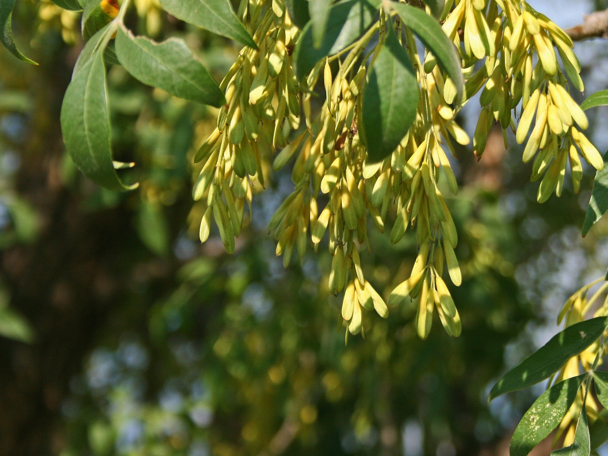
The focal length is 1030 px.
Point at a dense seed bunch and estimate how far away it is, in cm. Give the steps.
Location: (418, 158)
Edges: (197, 198), (570, 50)
Size in the image = sqrt((570 - 197)**2 + (198 - 50)**2) = 401 px
True size ~ 18.4 cm
Depth = focal length * true size / size in the image = 1030 * 18.4 / 401 = 47.3 cm
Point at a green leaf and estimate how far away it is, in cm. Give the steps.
Location: (90, 117)
Edges: (86, 42), (95, 182)
Size in the image = sqrt((95 - 86)**2 + (182 - 42)**2) = 140 px
True size ~ 5.6 cm
Depth = focal length * true size / size in the image = 1030 * 5.6 / 140 = 41.2 cm
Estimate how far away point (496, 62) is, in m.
0.465
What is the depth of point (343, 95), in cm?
46.6
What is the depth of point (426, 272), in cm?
47.8
